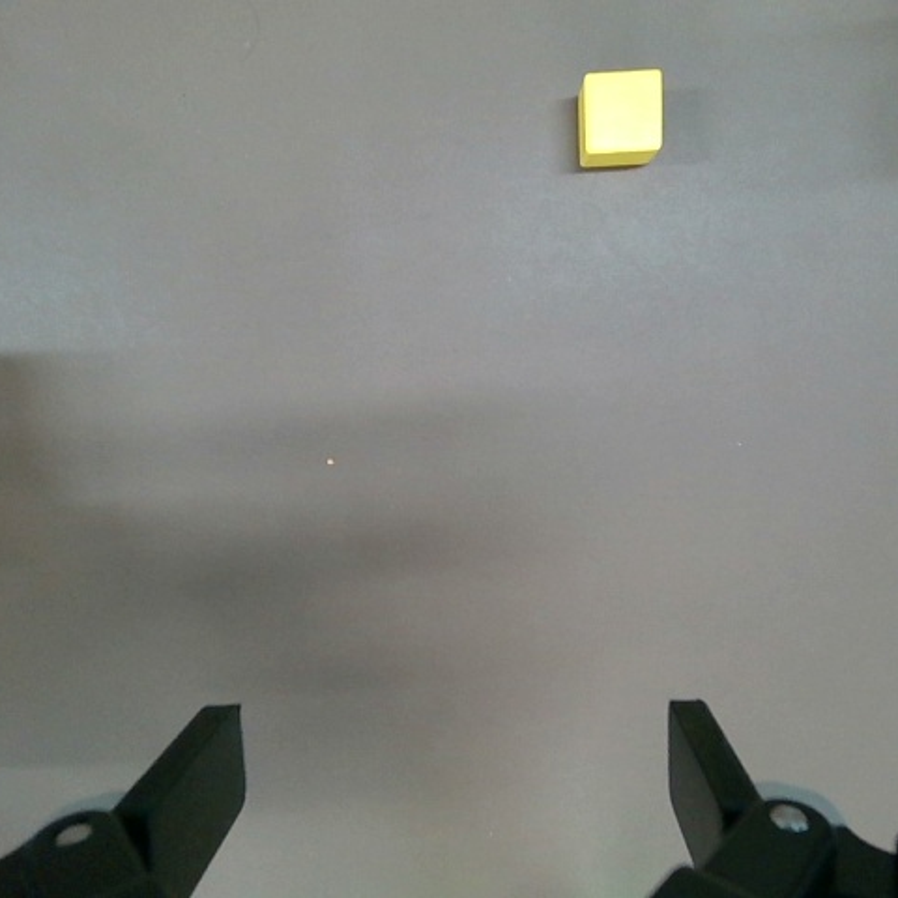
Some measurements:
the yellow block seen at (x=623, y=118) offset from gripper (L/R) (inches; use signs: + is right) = 4
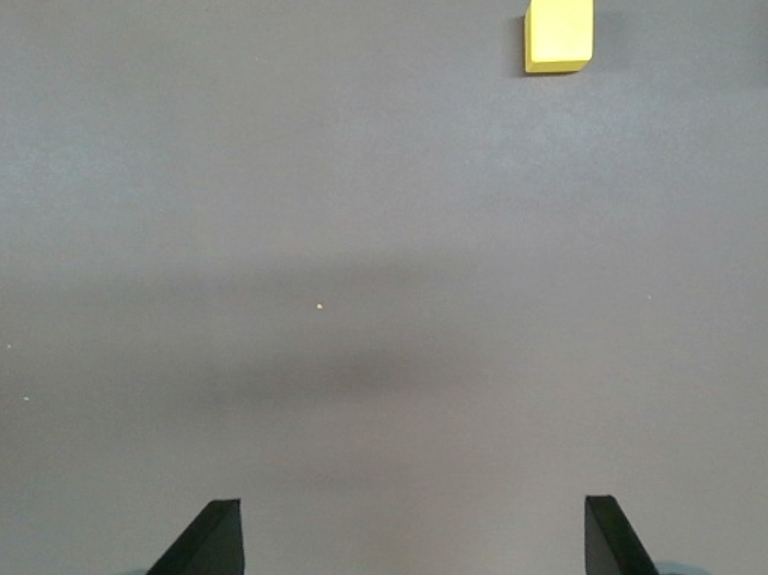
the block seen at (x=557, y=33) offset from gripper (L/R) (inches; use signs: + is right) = 4
